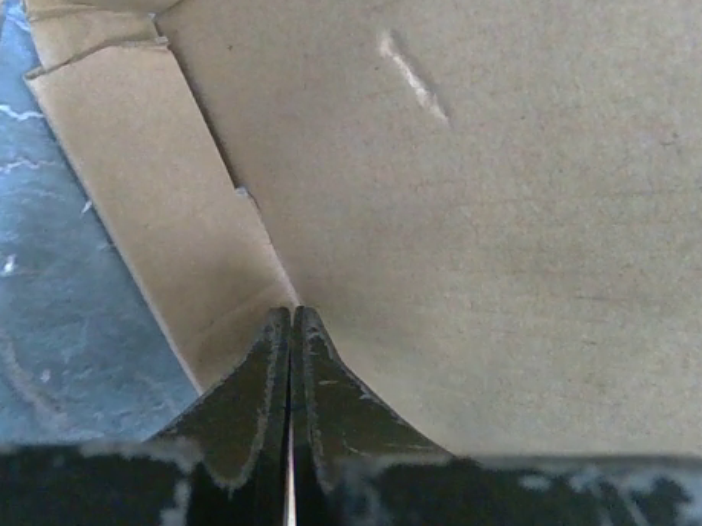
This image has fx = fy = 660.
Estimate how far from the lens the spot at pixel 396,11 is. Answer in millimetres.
97 millimetres
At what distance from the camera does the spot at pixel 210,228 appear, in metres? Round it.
0.14 metres
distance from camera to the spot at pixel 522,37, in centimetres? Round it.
9 centimetres
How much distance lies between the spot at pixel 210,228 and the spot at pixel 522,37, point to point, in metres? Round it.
0.08 metres
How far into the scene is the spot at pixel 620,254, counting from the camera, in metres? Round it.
0.10 metres
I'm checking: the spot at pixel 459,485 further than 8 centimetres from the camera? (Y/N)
N
